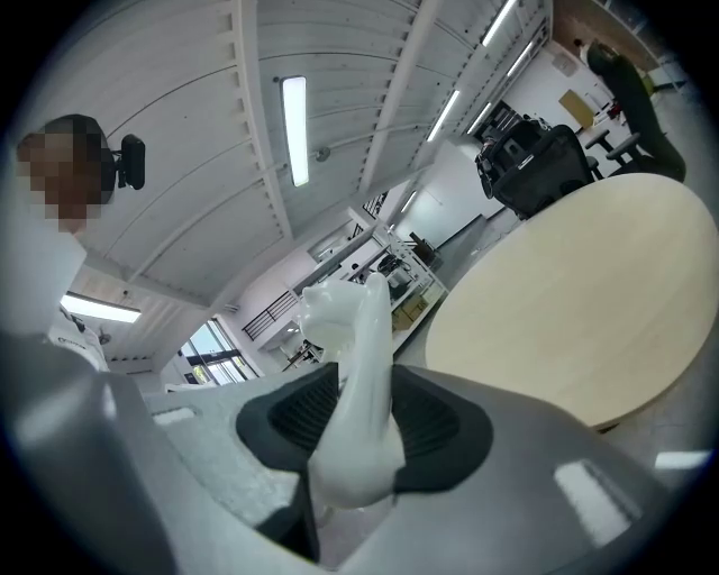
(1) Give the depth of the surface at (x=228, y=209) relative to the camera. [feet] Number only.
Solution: 5.3
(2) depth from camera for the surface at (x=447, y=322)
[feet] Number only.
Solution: 2.1
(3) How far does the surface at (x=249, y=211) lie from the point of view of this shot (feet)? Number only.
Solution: 6.2
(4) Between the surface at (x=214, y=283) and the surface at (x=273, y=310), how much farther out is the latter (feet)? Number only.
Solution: 13.3
